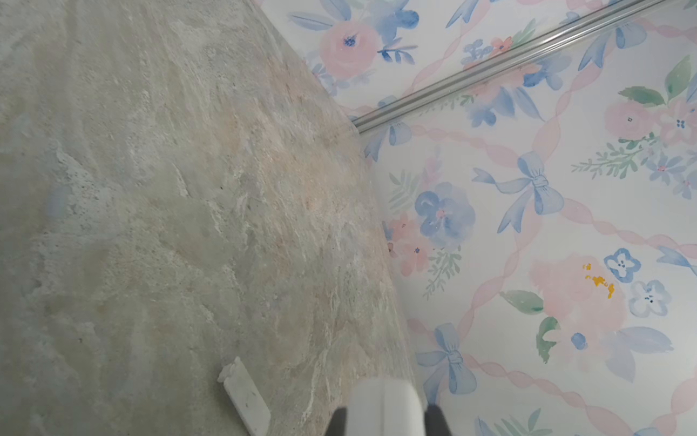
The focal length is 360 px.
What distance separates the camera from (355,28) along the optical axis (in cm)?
67.6

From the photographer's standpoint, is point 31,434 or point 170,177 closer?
point 31,434

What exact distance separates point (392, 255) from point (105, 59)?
0.698 m

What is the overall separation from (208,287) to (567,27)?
90.9 cm

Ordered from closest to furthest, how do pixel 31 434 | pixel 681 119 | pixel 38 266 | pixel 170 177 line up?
pixel 31 434
pixel 38 266
pixel 170 177
pixel 681 119

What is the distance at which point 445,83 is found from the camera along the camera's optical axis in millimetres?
869

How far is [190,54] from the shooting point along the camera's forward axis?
1.157ft

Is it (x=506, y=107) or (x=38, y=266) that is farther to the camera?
(x=506, y=107)

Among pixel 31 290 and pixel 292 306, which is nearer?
pixel 31 290

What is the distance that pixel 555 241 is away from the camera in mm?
739

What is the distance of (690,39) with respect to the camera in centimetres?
70.7

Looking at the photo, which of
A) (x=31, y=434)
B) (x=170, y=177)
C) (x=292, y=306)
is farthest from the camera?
(x=292, y=306)

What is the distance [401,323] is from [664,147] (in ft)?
2.123

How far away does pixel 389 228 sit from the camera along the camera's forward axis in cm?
89.3

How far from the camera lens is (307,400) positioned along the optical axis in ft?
1.145

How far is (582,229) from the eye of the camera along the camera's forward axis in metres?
0.723

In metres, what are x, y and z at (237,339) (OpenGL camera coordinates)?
(-0.084, -0.088, -0.290)

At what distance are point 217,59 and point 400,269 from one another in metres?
0.600

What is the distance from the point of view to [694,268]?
632 mm

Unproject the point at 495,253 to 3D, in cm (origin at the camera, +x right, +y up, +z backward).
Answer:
(33.3, -7.4, -78.4)

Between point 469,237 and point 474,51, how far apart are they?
1.313 feet

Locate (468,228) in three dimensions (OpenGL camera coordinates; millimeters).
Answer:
(282, -24, -818)

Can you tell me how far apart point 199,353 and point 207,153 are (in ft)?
0.515
